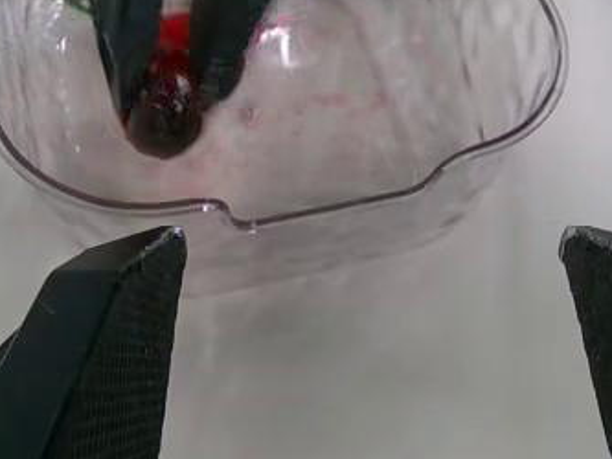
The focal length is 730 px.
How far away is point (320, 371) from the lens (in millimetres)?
226

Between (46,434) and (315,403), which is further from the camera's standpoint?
(315,403)

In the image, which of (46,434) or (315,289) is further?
(315,289)

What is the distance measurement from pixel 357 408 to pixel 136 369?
0.15 meters

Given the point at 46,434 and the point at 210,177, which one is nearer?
the point at 46,434

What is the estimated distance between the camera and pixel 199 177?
0.817ft

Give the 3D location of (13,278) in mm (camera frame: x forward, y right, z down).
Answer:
(224, -90, 15)

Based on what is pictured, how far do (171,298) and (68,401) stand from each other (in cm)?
3.7

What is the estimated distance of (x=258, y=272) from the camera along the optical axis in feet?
0.78

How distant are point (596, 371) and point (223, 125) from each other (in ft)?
0.61

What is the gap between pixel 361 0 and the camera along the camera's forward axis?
0.969 ft

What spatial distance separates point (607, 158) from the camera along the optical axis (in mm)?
277

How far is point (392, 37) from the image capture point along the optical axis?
0.949 feet

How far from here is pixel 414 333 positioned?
0.24 m

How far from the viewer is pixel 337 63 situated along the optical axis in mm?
280

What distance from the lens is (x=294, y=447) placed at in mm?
214

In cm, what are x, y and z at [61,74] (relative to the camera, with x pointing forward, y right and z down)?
(25.9, -8.8, -5.6)

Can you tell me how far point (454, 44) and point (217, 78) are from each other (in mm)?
117

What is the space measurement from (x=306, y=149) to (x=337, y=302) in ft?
0.19

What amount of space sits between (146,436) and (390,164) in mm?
191

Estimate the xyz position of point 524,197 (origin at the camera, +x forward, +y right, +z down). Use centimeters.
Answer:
(26.4, 8.0, -1.2)
